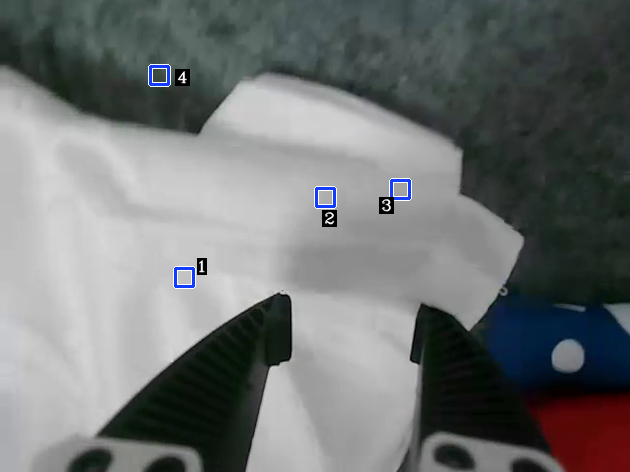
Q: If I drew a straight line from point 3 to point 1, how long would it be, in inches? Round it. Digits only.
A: 3
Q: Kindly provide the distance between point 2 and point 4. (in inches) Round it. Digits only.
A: 2
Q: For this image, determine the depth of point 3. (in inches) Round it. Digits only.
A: 5
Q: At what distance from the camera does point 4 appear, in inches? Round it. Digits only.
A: 5
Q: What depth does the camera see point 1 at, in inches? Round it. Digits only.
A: 6
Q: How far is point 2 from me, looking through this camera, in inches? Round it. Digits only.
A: 5
